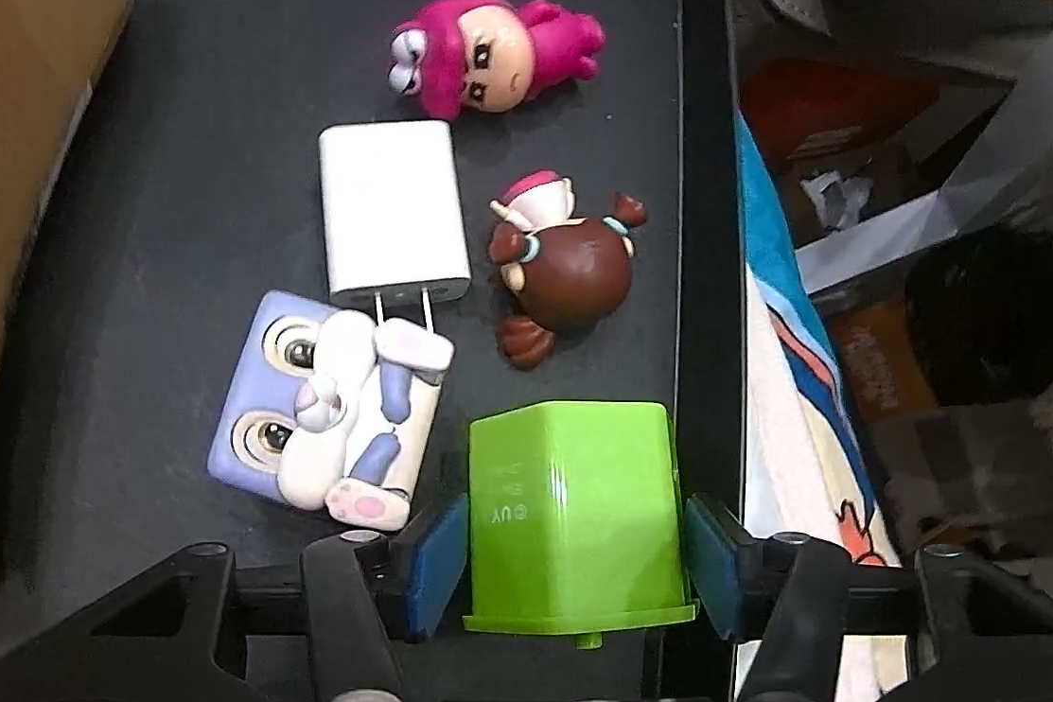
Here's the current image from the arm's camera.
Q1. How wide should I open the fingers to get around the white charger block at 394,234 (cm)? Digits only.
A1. 3.6

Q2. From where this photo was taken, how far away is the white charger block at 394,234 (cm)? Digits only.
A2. 17.5

